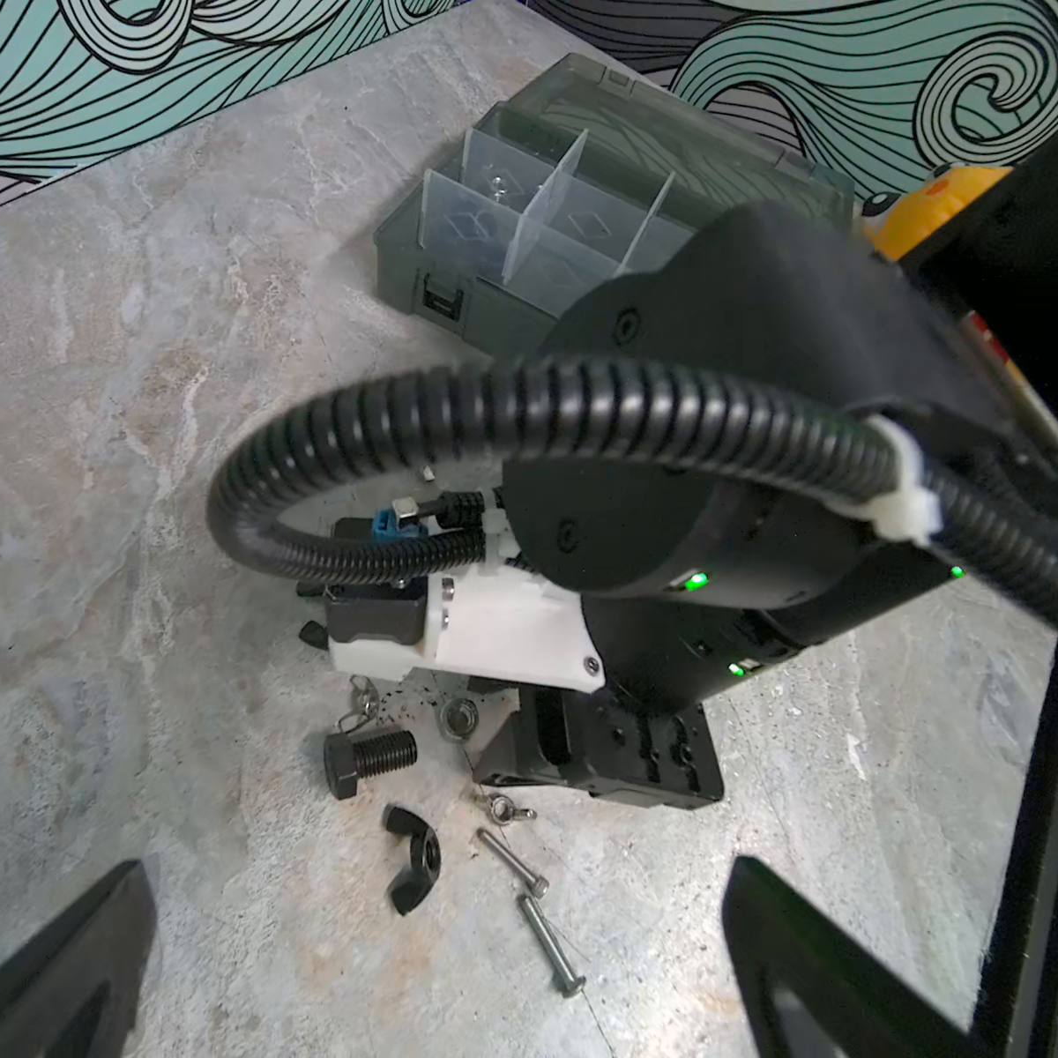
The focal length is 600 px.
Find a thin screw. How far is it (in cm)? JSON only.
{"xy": [571, 982], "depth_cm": 24.9}
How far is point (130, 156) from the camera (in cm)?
45.5
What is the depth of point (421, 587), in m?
0.187
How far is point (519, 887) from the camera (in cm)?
26.8
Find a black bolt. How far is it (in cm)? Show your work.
Pixel: (354, 758)
Edges: (325, 766), (413, 764)
Span in pixels = √((413 − 325)² + (766 − 764)²) = 88 px
Physical span ≈ 4.1 cm
Distance from the camera = focal length × physical span / span in pixels = 600 × 4.1 / 88 = 28.0 cm
